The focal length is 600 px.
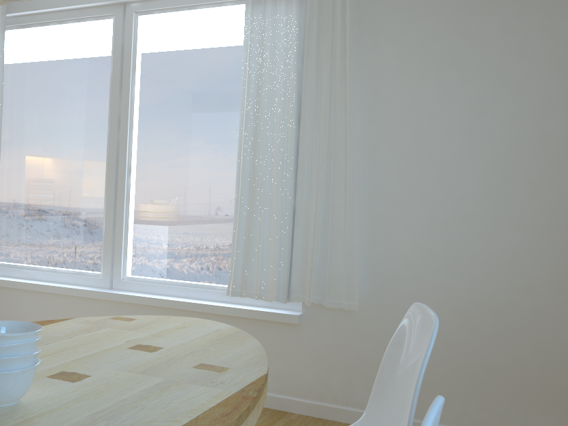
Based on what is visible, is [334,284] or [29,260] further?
[29,260]

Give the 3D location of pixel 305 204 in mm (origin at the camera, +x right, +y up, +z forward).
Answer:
(115, 48, 3324)

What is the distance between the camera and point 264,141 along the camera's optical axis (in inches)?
133

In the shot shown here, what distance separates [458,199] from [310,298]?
0.92 metres

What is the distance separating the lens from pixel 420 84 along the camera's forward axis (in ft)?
10.3

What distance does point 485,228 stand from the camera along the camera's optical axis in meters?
3.04

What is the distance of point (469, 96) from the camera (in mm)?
3062

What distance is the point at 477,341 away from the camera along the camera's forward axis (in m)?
3.07

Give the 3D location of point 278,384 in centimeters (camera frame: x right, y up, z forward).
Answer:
(-3, -96, 347)

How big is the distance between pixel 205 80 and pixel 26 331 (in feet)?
8.59

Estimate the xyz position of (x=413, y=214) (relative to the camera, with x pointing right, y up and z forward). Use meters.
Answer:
(0.68, 0.00, 3.17)

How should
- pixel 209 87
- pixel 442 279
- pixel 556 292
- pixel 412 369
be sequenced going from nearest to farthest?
pixel 412 369
pixel 556 292
pixel 442 279
pixel 209 87

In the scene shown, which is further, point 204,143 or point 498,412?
point 204,143

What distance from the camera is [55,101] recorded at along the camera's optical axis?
4206 millimetres

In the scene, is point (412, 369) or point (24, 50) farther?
point (24, 50)

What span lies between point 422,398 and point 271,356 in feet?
2.79

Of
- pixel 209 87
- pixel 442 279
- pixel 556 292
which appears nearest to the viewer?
pixel 556 292

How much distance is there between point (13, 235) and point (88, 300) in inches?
34.8

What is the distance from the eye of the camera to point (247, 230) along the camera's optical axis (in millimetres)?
3411

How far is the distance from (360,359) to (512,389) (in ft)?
2.47

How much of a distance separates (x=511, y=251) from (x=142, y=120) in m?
2.38

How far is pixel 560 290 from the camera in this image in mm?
2925

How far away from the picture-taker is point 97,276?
4047 mm
